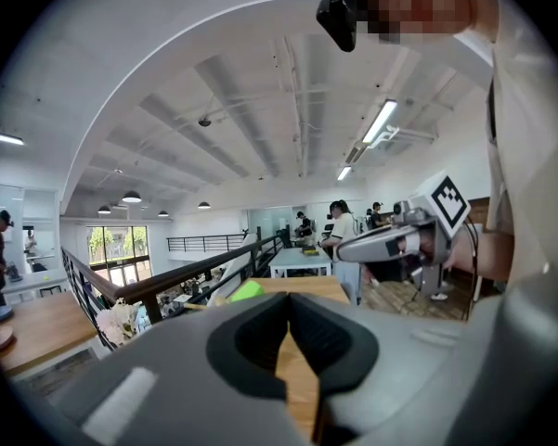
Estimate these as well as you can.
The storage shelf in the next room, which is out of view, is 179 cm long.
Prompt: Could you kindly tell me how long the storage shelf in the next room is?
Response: 179 cm long

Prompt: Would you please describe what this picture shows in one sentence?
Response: A wide-angle view from a gripper shows a bright, white-ceilinged indoor space with a dark railing, tables, a robot arm and several people in the background.

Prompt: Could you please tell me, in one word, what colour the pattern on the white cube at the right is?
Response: Black

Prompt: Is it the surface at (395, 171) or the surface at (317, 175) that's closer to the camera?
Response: The surface at (395, 171) sits closer.

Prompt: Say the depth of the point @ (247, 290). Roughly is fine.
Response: Around 0.3 metres.

